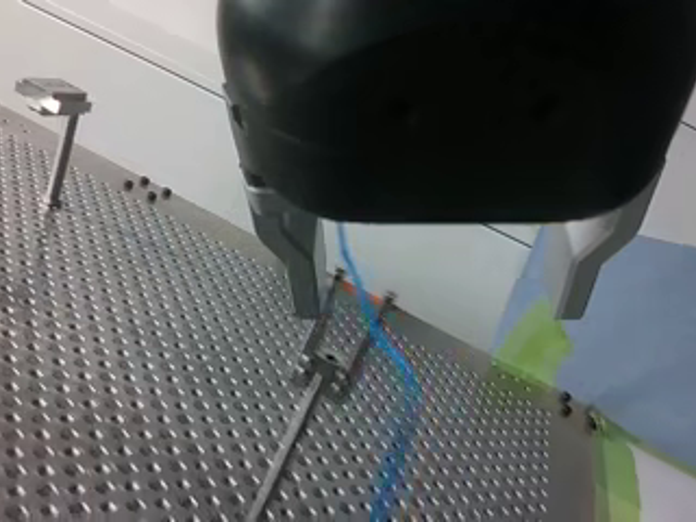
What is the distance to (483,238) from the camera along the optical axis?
43.17 inches

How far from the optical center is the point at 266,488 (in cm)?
36.0

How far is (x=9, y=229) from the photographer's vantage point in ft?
1.90

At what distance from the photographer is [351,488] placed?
44.8 centimetres

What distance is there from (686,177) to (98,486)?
1.14m

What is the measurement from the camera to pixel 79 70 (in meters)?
1.28

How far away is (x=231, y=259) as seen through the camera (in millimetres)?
695

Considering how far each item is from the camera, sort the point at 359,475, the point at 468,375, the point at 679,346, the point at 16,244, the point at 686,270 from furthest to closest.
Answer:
the point at 686,270
the point at 679,346
the point at 468,375
the point at 16,244
the point at 359,475

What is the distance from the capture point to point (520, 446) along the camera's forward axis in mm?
579

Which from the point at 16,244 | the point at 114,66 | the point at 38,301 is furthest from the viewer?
the point at 114,66

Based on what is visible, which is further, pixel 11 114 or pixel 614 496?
pixel 11 114

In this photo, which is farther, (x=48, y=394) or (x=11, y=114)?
(x=11, y=114)

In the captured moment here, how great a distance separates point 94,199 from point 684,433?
72.4 cm

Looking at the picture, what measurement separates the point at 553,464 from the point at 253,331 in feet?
0.95

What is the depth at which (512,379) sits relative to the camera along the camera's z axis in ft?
2.28

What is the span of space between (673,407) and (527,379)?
24.5 cm

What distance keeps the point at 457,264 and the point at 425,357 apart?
18.20 inches

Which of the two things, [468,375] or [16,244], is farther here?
[468,375]

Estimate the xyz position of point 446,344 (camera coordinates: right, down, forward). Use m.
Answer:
(0.108, 0.092, 0.717)

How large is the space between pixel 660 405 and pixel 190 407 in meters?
0.61

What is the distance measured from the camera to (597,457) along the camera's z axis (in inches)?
24.26

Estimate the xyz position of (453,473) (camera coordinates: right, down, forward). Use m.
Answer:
(0.082, 0.165, 0.505)

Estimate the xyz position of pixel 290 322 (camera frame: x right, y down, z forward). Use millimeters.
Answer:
(-54, 59, 625)
